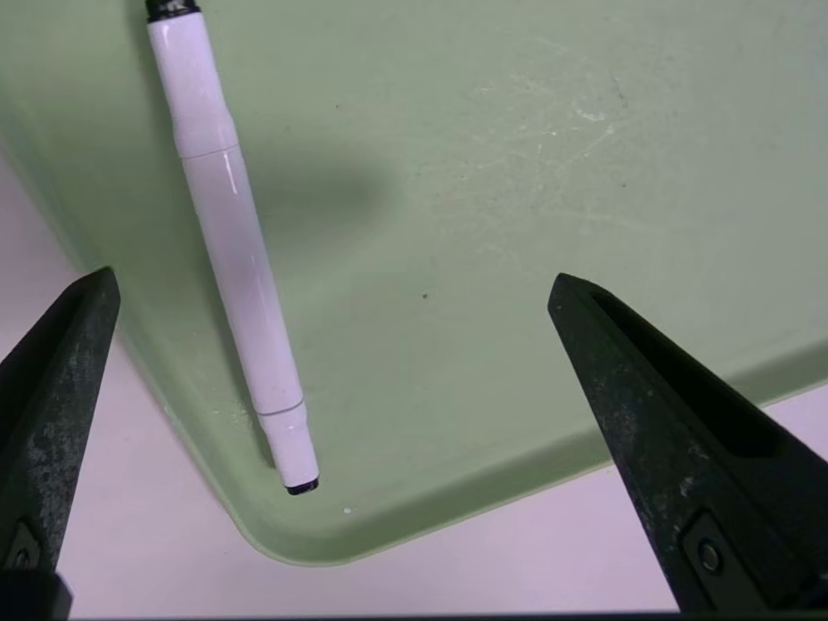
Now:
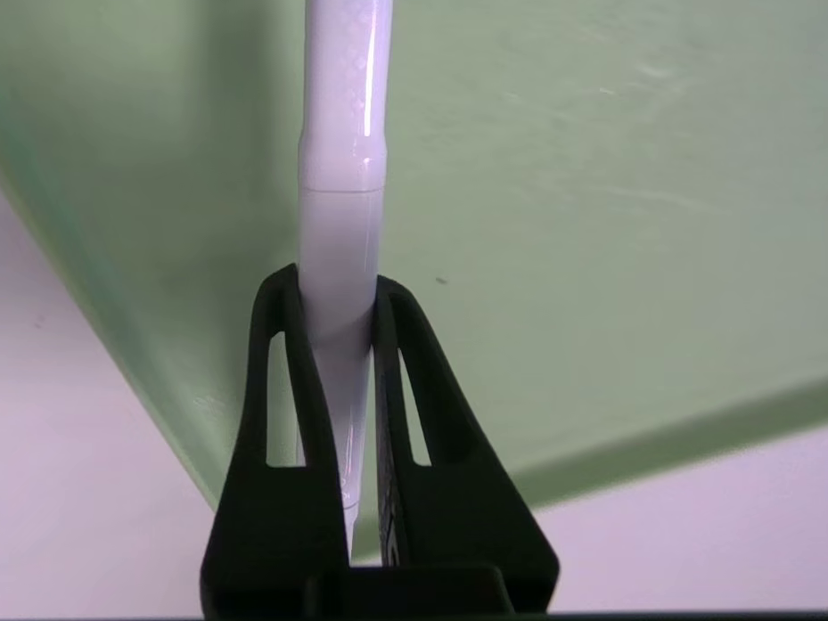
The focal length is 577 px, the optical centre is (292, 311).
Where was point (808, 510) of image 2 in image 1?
hidden
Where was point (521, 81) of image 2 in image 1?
[485, 127]
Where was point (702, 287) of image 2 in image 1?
[644, 293]
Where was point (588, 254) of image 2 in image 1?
[548, 268]
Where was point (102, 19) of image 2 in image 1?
[136, 83]
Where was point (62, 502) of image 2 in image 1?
[85, 518]
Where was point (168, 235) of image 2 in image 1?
[190, 265]
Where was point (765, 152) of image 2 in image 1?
[683, 180]
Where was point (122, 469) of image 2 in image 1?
[143, 482]
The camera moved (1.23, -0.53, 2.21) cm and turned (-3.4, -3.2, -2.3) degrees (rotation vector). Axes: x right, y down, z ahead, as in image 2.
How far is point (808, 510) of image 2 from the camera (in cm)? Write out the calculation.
Match in image 1: hidden, so can't triangulate
Depth by eye ≈ 21.0 cm
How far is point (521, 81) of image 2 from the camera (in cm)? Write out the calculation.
Match in image 1: (485, 127)
Lens distortion: small
Without the rotation = (485, 127) rotated by (3.4, 3.2, 2.3) degrees = (534, 93)
Parallax in x = 534 - 521 = 13 px
Pixels from centre = 534 - 292 = 242 px
Depth = (focal length * move right - pixels from centre * move ahead) / parallax = (577 * 1.23 - 242 * 2.21) / 13 = (709.71 - 534.82) / 13 = 174.89 / 13 = 13.5 cm
